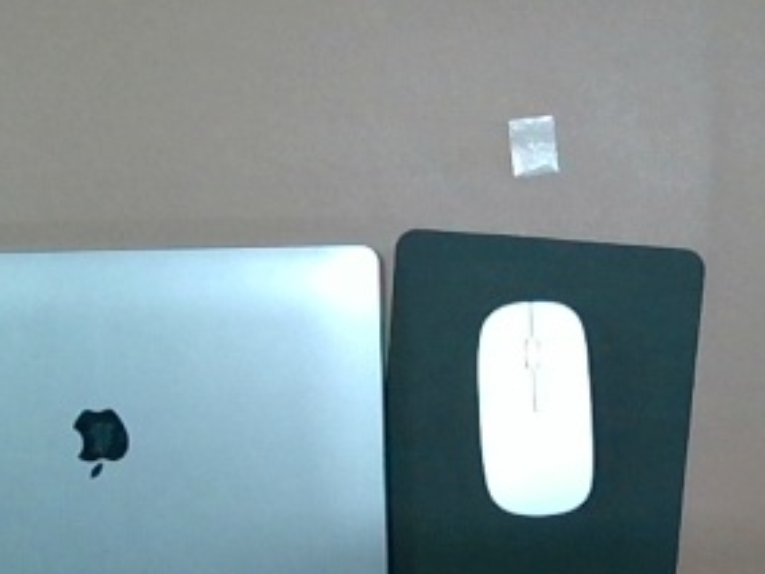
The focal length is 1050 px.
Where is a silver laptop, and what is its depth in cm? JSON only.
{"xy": [103, 443], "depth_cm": 56.0}
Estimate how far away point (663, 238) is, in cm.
54.4
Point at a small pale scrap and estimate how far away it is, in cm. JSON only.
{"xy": [529, 133], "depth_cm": 54.2}
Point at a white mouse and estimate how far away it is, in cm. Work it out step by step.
Position in the image: (534, 370)
Opposite edges: (531, 302), (540, 515)
Size in pixels = √((540 - 531)² + (515 - 302)²) = 213 px
Real size ≈ 11.3 cm
Distance = focal length × real size / size in pixels = 1050 × 11.3 / 213 = 55.7 cm
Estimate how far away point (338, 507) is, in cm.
55.6
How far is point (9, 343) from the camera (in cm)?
55.7
